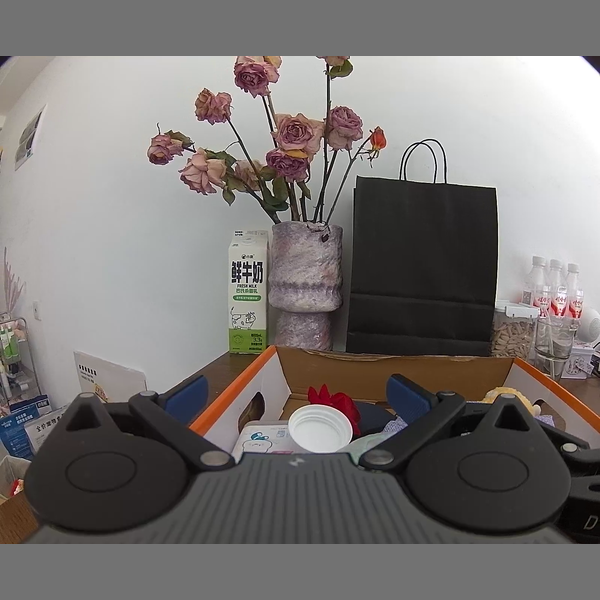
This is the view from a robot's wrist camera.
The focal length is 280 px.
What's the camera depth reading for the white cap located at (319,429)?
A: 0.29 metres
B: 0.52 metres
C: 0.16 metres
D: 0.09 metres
C
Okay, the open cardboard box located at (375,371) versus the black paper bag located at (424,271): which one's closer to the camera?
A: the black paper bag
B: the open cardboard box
B
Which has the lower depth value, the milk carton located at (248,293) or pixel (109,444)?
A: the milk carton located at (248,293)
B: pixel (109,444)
B
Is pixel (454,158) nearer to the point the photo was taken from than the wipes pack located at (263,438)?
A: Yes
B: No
B
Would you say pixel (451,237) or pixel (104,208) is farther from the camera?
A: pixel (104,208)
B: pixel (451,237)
A
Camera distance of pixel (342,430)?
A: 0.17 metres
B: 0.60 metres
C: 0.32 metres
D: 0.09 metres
A
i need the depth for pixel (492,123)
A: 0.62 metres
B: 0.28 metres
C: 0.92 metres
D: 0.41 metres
D
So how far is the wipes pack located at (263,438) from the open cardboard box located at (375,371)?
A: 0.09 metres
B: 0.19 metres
B
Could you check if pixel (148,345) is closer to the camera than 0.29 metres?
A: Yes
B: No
B
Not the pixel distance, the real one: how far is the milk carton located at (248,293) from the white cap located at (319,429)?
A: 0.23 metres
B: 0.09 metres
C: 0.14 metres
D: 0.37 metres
D
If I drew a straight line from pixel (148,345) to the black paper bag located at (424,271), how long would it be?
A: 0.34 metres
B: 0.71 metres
B
